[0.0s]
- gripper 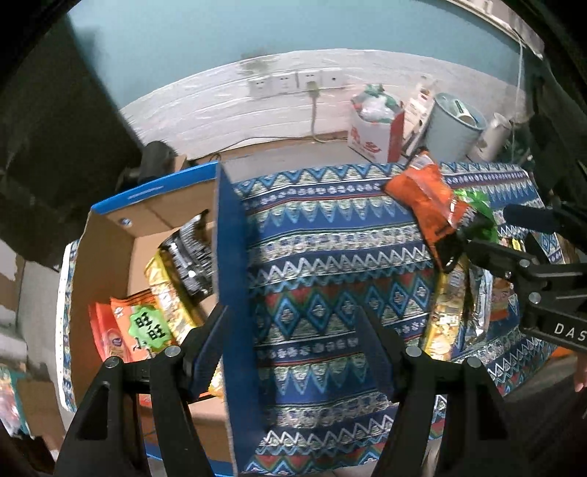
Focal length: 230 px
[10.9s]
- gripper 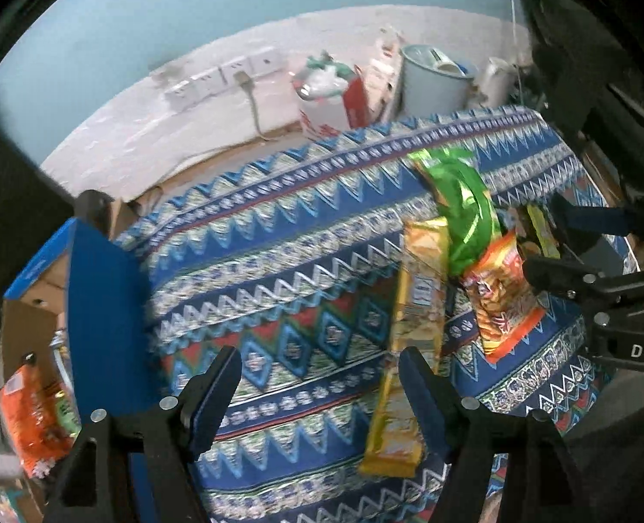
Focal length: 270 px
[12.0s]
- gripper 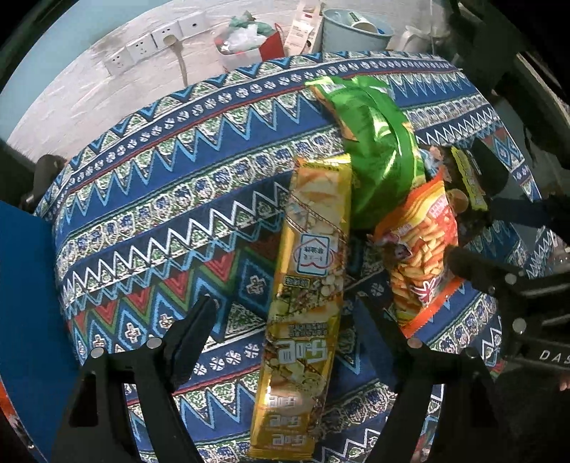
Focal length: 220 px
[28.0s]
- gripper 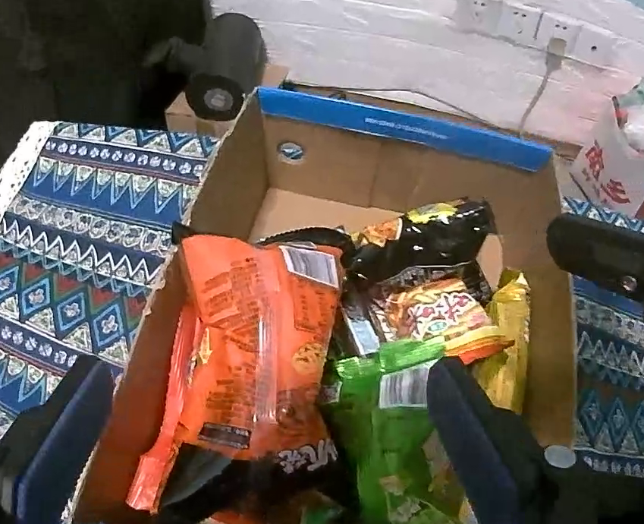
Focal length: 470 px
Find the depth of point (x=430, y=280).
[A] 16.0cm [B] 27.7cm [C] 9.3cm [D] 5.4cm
B
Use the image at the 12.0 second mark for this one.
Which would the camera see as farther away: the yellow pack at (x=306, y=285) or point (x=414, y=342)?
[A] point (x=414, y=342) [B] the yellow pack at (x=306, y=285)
B
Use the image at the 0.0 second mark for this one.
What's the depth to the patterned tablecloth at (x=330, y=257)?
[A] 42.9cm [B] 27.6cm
B
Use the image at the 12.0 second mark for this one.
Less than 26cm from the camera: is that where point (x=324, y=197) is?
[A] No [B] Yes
B
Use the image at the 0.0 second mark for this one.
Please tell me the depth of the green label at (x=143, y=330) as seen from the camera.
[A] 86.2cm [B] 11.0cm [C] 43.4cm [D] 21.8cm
D
